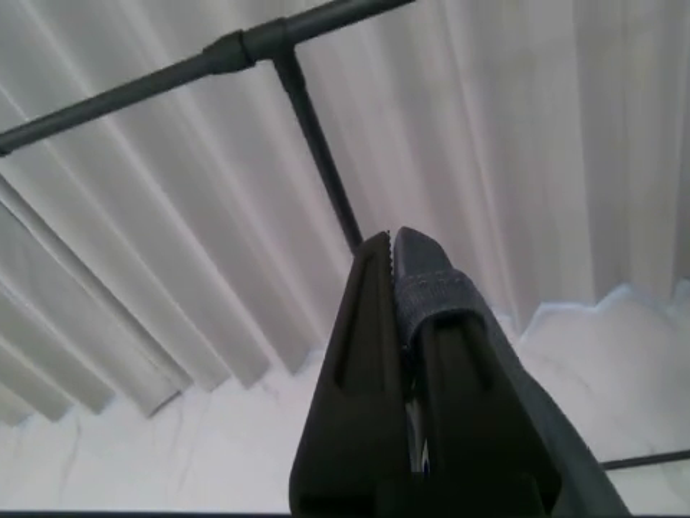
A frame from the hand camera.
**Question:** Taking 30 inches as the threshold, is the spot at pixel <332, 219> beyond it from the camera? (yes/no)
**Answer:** yes

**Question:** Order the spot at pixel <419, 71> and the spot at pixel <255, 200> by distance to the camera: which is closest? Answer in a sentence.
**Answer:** The spot at pixel <419, 71> is closer to the camera.

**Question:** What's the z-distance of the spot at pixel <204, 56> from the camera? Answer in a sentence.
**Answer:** The depth is 17.8 inches.

